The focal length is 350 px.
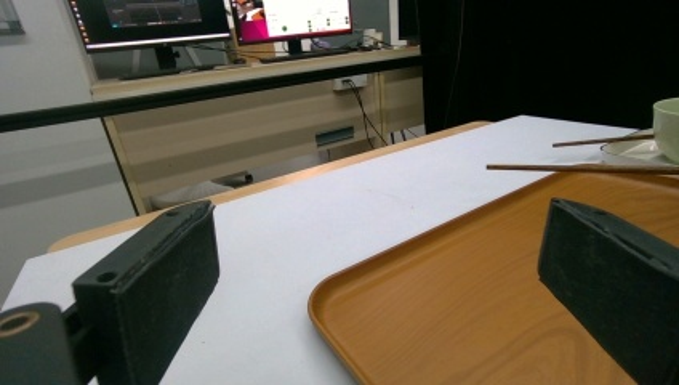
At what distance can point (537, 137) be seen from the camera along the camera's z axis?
1.824ft

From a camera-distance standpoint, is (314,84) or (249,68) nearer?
(249,68)

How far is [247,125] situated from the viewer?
4.715 feet

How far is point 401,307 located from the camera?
23.2cm

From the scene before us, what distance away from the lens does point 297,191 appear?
44.8cm

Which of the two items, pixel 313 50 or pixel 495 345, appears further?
pixel 313 50

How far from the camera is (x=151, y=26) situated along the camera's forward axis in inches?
58.39

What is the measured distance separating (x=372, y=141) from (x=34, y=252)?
4.676 ft

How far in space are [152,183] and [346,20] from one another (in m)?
1.229

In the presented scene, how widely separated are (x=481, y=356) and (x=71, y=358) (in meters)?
0.196

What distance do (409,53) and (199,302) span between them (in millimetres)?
1505

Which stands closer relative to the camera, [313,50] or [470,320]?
[470,320]

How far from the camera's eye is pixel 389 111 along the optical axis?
1.752 meters

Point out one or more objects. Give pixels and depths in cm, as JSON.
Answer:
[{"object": "held chopstick", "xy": [578, 169], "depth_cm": 39.0}]

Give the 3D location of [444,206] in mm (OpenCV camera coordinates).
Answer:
(111, 16, 366)

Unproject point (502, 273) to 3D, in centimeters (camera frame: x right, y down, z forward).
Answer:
(11.9, 6.0, 25.2)

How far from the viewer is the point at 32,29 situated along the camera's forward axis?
3.334ft

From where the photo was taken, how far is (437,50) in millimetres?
1430
